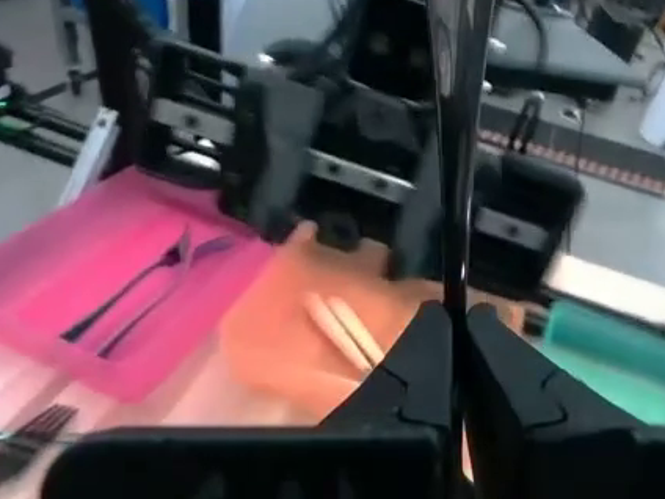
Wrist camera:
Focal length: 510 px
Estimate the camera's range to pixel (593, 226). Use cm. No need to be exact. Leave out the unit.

223

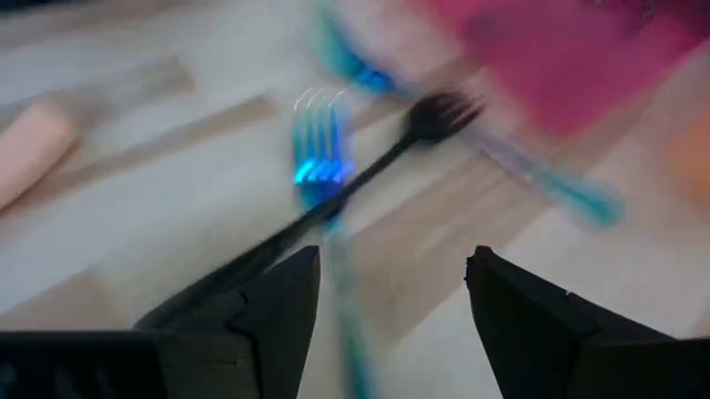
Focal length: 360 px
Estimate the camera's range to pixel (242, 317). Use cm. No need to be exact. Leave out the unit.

6

